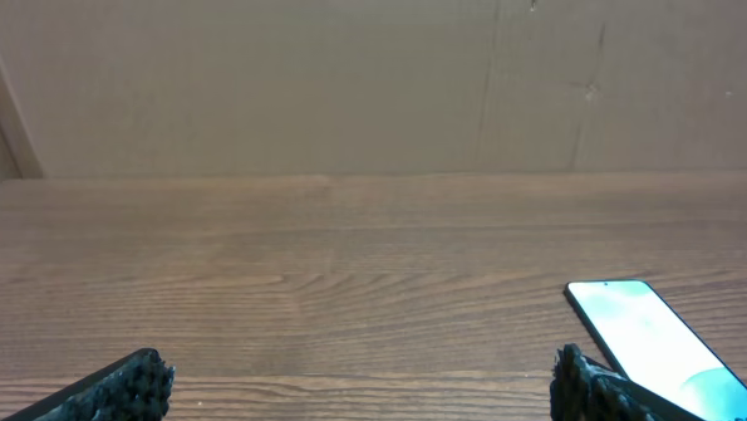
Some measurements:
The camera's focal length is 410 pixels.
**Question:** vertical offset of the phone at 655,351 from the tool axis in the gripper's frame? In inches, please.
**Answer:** 5.7in down

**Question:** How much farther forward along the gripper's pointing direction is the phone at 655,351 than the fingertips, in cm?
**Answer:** 16.1cm

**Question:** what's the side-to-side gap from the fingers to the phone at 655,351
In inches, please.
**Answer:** 8.6in right

